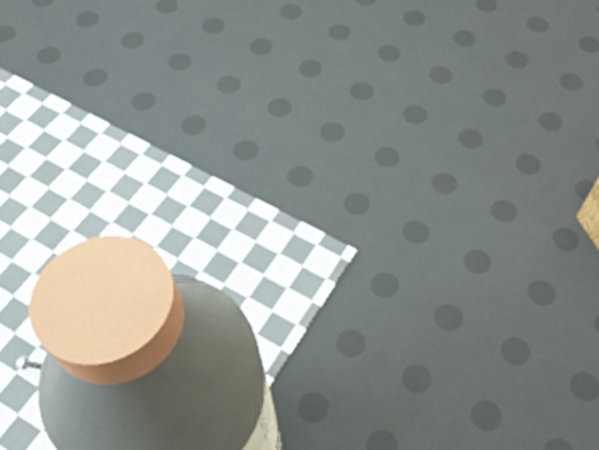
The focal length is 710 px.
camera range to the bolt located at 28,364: 12.3 inches
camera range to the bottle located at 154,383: 6.5 inches
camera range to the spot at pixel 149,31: 16.5 inches
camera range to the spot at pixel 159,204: 14.0 inches
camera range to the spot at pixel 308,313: 12.7 inches
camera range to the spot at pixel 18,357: 12.5 inches
